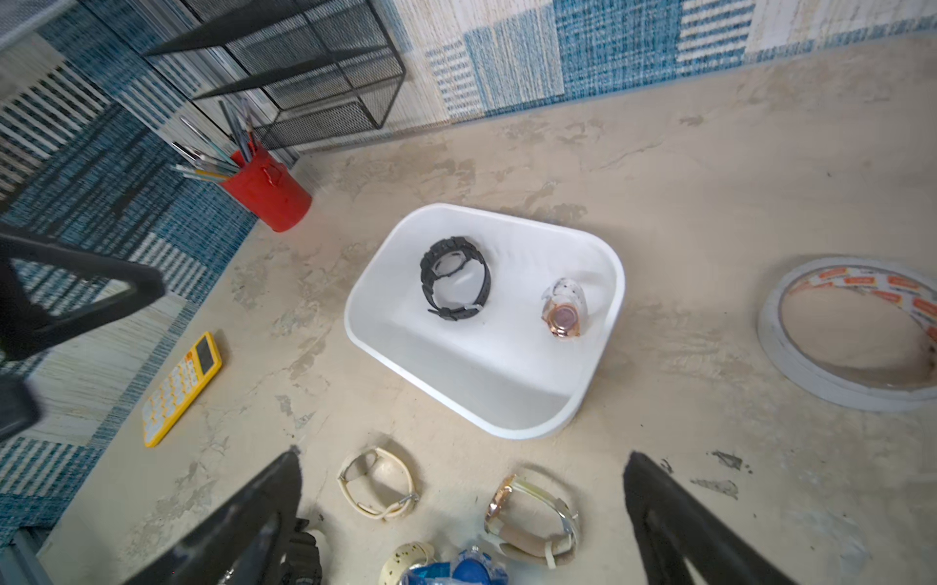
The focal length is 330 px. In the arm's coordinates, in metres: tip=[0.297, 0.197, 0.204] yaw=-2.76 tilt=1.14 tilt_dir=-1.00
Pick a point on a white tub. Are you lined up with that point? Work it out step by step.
White tub: pixel (512, 376)
Where the gripper would land, going straight down: (565, 520)
Offset right in the image ≈ -0.031 m
Offset up in the image ≈ 0.105 m
Image right, in the arm's axes = (cos(yaw), sin(yaw)) = (cos(-2.76), sin(-2.76)) = (-0.928, -0.372)
Image up, in the arm's axes = (-sin(yaw), cos(yaw)) = (0.372, -0.928)
Move = offset right · image right + offset up · image up = -0.031 · (-0.928, -0.372) + 0.105 · (0.372, -0.928) = (0.068, -0.086) m
Target = tip + move = (0.297, 0.197) + (0.068, -0.086) = (0.365, 0.111) m
Length of the move = √(0.068² + (-0.086)²) = 0.110 m
Lined up (within 0.02 m)? 0.110 ≥ 0.02, so no
